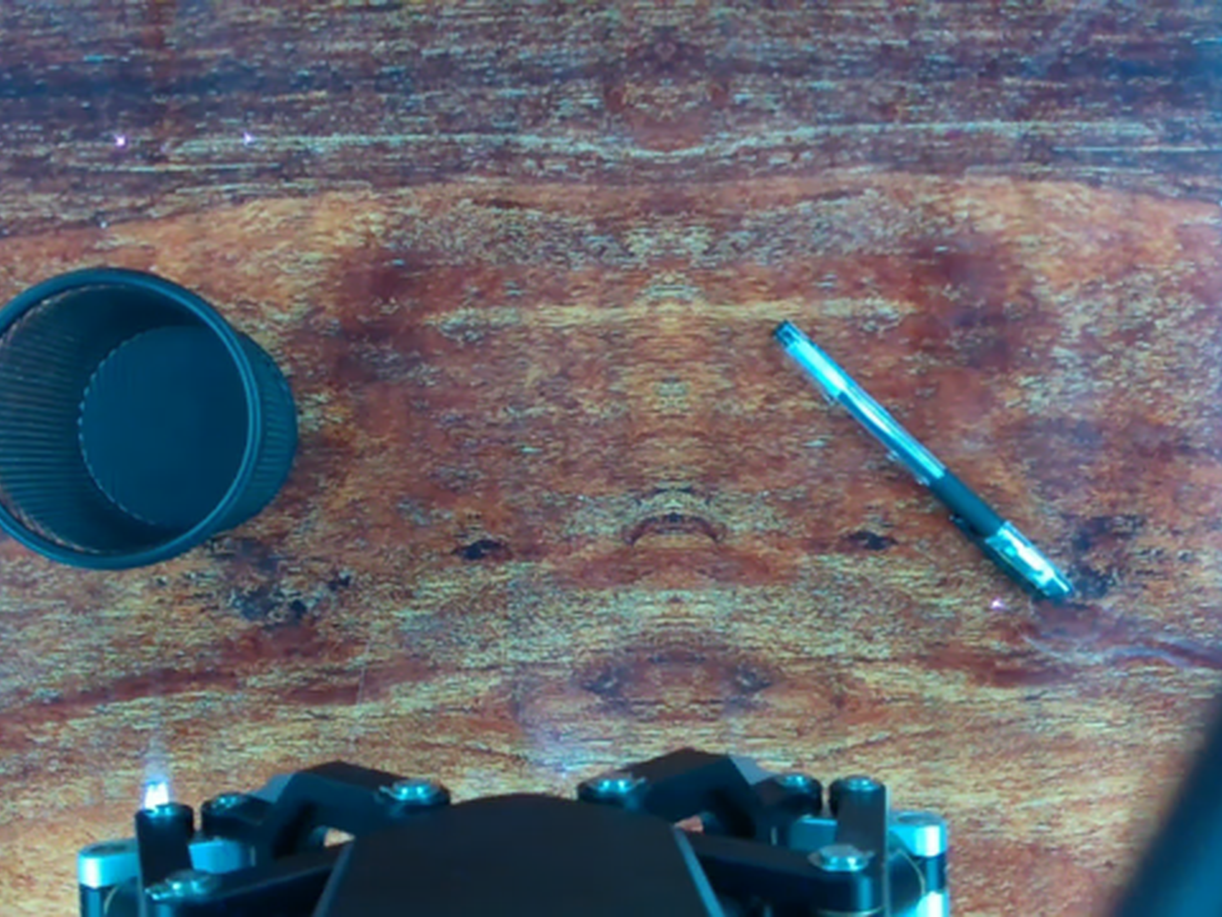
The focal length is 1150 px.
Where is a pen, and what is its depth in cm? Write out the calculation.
Pixel: (996, 536)
Opposite edges: (778, 337), (1063, 598)
Size in pixels = √((1063 - 778)² + (598 - 337)²) = 386 px
Real size ≈ 15.0 cm
Distance from the camera = focal length · real size / size in pixels = 1150 · 15.0 / 386 = 44.7 cm
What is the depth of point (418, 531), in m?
0.448
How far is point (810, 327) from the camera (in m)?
0.450
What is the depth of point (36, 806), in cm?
44.7
